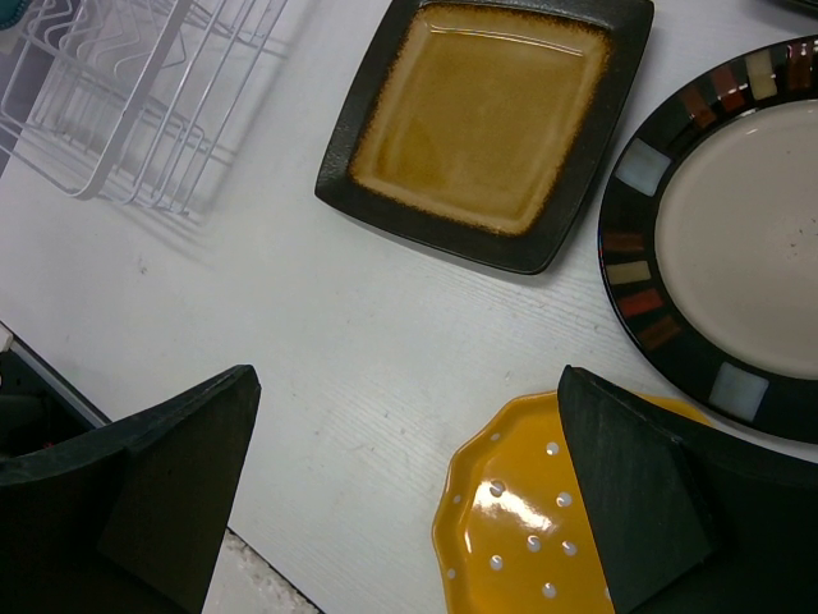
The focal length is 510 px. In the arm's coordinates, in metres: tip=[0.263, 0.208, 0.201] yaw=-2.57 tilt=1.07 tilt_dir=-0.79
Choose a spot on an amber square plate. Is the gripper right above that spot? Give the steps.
Amber square plate: at (481, 111)
Going straight down, the gripper lands at: (521, 385)
Offset right in the image ≈ -0.019 m
Offset up in the image ≈ 0.196 m
Image right, in the arm's axes = (cos(yaw), sin(yaw)) = (cos(-2.57), sin(-2.57)) = (-0.841, -0.541)
Image up, in the arm's axes = (-sin(yaw), cos(yaw)) = (0.541, -0.841)
Move = offset right × image right + offset up × image up = -0.019 × (-0.841, -0.541) + 0.196 × (0.541, -0.841) = (0.122, -0.155) m
Goal = tip + move = (0.263, 0.208) + (0.122, -0.155) = (0.385, 0.053) m
Distance to move = √(0.122² + (-0.155)²) = 0.197 m
Lined up (within 0.02 m)? 0.197 ≥ 0.02, so no
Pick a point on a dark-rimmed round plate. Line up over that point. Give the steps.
Dark-rimmed round plate: at (711, 160)
Going straight down, the gripper lands at: (521, 385)
Offset right in the image ≈ 0.121 m
Offset up in the image ≈ 0.131 m
Image right, in the arm's axes = (cos(yaw), sin(yaw)) = (cos(-2.57), sin(-2.57)) = (-0.841, -0.541)
Image up, in the arm's axes = (-sin(yaw), cos(yaw)) = (0.541, -0.841)
Move = offset right × image right + offset up × image up = 0.121 × (-0.841, -0.541) + 0.131 × (0.541, -0.841) = (-0.031, -0.176) m
Goal = tip + move = (0.263, 0.208) + (-0.031, -0.176) = (0.232, 0.032) m
Distance to move = √((-0.031)² + (-0.176)²) = 0.179 m
Lined up to begin with (within 0.02 m)? 0.179 ≥ 0.02, so no
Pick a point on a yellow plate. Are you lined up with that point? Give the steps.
Yellow plate: at (513, 537)
Going straight down, the gripper lands at: (521, 385)
Offset right in the image ≈ -0.008 m
Offset up in the image ≈ -0.094 m
Image right, in the arm's axes = (cos(yaw), sin(yaw)) = (cos(-2.57), sin(-2.57)) = (-0.841, -0.541)
Image up, in the arm's axes = (-sin(yaw), cos(yaw)) = (0.541, -0.841)
Move = offset right × image right + offset up × image up = -0.008 × (-0.841, -0.541) + (-0.094) × (0.541, -0.841) = (-0.044, 0.083) m
Goal = tip + move = (0.263, 0.208) + (-0.044, 0.083) = (0.219, 0.291) m
Distance to move = √((-0.044)² + 0.083²) = 0.094 m
Lined up (within 0.02 m)? 0.094 ≥ 0.02, so no
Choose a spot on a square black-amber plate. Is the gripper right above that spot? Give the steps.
Square black-amber plate: at (362, 101)
Going straight down, the gripper lands at: (521, 385)
Offset right in the image ≈ -0.107 m
Offset up in the image ≈ 0.218 m
Image right, in the arm's axes = (cos(yaw), sin(yaw)) = (cos(-2.57), sin(-2.57)) = (-0.841, -0.541)
Image up, in the arm's axes = (-sin(yaw), cos(yaw)) = (0.541, -0.841)
Move = offset right × image right + offset up × image up = -0.107 × (-0.841, -0.541) + 0.218 × (0.541, -0.841) = (0.208, -0.125) m
Goal = tip + move = (0.263, 0.208) + (0.208, -0.125) = (0.471, 0.083) m
Distance to move = √(0.208² + (-0.125)²) = 0.243 m
Lined up (within 0.02 m)? 0.243 ≥ 0.02, so no
